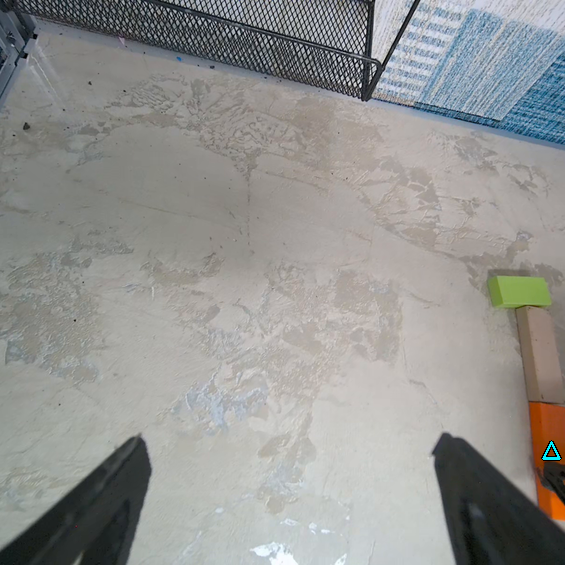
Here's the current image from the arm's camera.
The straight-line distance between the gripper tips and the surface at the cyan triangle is 31.5 cm.
